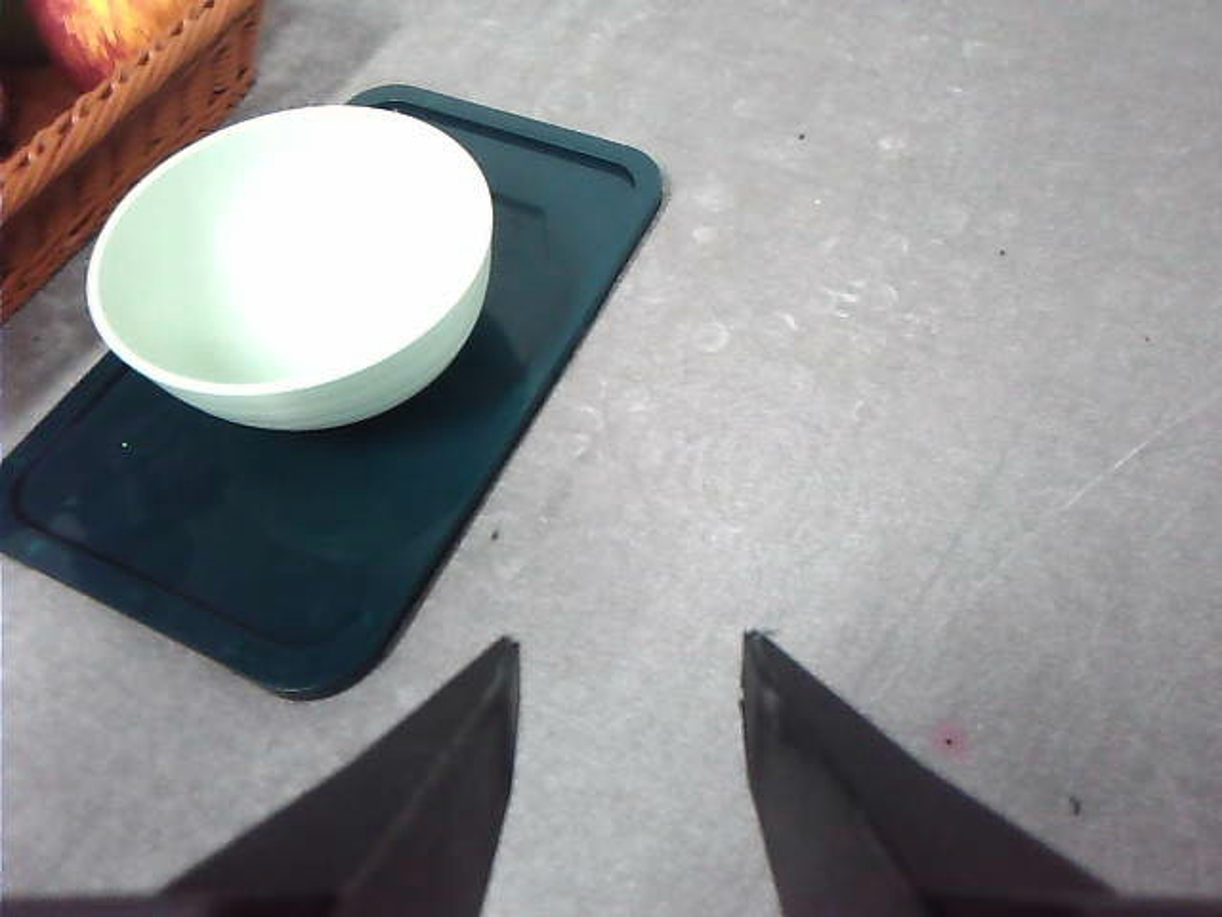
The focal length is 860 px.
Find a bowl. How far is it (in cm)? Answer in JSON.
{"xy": [287, 258], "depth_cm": 33.9}
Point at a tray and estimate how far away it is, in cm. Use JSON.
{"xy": [287, 554], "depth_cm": 29.2}
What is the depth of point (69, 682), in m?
0.275
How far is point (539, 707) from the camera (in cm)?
26.7
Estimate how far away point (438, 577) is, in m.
0.291
